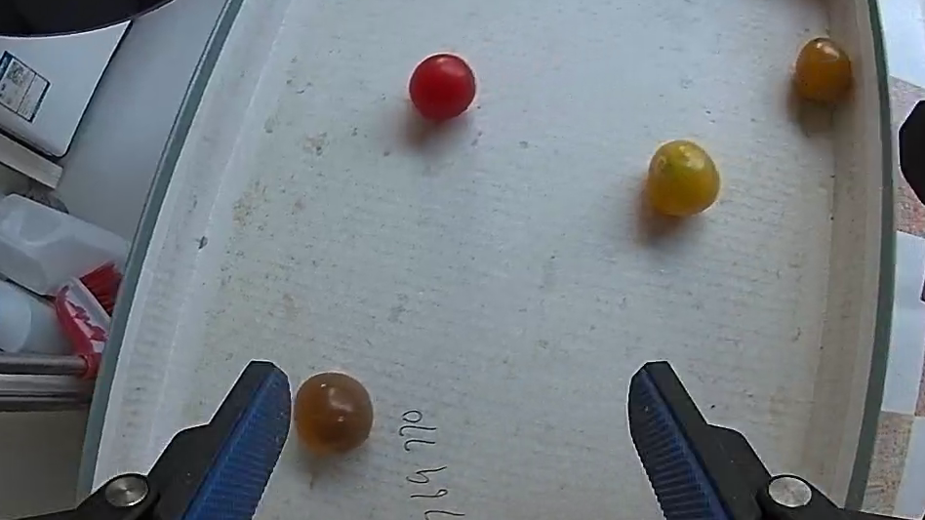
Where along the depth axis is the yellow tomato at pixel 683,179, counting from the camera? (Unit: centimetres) I'd estimate 16.0 centimetres.
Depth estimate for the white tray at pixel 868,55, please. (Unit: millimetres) Roughly 160 millimetres.
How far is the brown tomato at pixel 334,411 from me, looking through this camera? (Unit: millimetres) The brown tomato at pixel 334,411 sits about 149 millimetres away.
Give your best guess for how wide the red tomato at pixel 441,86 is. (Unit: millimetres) It measures about 21 millimetres.
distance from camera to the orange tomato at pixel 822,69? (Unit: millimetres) Close to 171 millimetres.
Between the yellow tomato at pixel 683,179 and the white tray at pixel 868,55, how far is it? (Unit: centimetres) Around 8.4 centimetres.
